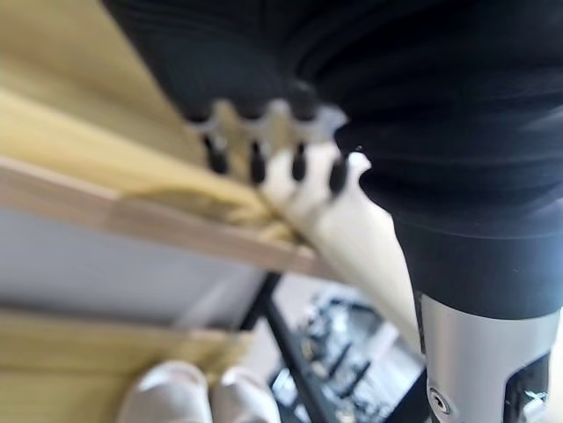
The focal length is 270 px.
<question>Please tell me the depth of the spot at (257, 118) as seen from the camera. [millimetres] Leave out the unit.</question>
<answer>117</answer>
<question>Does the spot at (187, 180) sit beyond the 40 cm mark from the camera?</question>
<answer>No</answer>
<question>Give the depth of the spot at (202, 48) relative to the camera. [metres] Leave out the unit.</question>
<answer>0.077</answer>
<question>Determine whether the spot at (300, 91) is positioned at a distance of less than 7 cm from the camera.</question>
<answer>No</answer>
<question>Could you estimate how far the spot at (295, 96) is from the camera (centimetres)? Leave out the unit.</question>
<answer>10.1</answer>
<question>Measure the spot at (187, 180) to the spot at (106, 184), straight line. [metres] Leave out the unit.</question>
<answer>0.056</answer>
